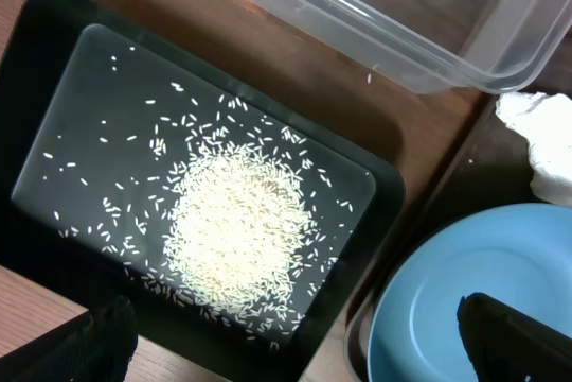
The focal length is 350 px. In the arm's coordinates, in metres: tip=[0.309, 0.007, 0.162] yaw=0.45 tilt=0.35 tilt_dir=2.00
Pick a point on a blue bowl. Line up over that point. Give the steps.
Blue bowl: at (538, 255)
Where the gripper would land: (292, 211)
Gap right in the image ≈ 0.187 m
Gap up in the image ≈ -0.029 m
Image right, in the arm's axes = (cos(yaw), sin(yaw)) = (cos(0.45), sin(0.45)) = (0.900, 0.435)
Image up, in the arm's axes = (-sin(yaw), cos(yaw)) = (-0.435, 0.900)
Move = gap right * image right + gap up * image up = 0.187 * (0.900, 0.435) + (-0.029) * (-0.435, 0.900) = (0.181, 0.055) m
Goal = tip + move = (0.309, 0.007) + (0.181, 0.055) = (0.490, 0.062) m
Distance to move = sqrt(0.181^2 + 0.055^2) = 0.189 m
Lined up before moving (within 0.02 m)? 0.189 >= 0.02, so no
